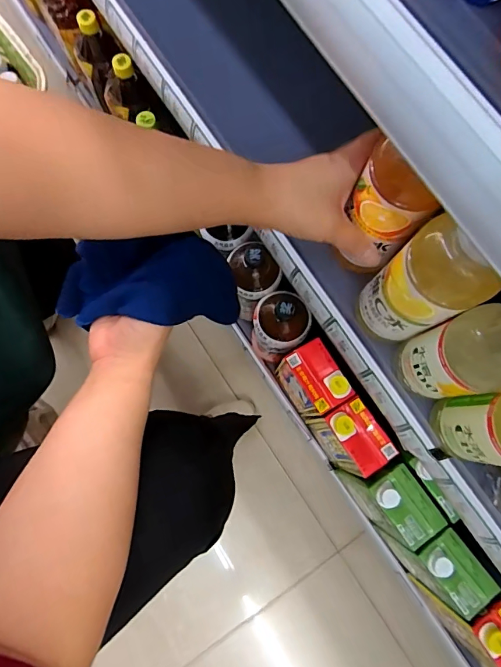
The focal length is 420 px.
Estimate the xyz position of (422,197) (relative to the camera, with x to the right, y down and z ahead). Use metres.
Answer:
(0.121, -0.096, 0.295)

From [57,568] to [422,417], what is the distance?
32.8cm

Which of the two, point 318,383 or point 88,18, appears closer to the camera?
point 318,383

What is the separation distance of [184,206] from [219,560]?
2.473 ft

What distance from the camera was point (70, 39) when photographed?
0.729 meters

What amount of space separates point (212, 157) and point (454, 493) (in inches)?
14.80

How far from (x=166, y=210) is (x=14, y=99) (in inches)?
4.18

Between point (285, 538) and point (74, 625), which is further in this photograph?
point (285, 538)

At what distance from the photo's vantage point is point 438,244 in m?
0.277

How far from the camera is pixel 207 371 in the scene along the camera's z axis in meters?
0.894

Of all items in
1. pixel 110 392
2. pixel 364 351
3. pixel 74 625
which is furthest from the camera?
pixel 364 351

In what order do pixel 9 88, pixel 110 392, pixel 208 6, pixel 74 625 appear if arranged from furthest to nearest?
pixel 208 6 > pixel 110 392 > pixel 74 625 > pixel 9 88

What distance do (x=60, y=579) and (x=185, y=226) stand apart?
25.2 centimetres

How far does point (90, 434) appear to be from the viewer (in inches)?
12.19

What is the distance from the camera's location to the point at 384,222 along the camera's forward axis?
0.329 meters

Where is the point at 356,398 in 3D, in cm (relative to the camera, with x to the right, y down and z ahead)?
(14.2, 8.7, 56.0)

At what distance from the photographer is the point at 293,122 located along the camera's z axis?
54.5 cm

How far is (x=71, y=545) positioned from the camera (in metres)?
0.272

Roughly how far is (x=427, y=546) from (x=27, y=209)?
560mm

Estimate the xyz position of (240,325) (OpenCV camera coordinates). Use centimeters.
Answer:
(-1.8, -1.4, 76.5)

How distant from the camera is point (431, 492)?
21.14 inches

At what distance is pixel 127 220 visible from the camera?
29.7cm

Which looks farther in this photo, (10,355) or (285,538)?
(285,538)
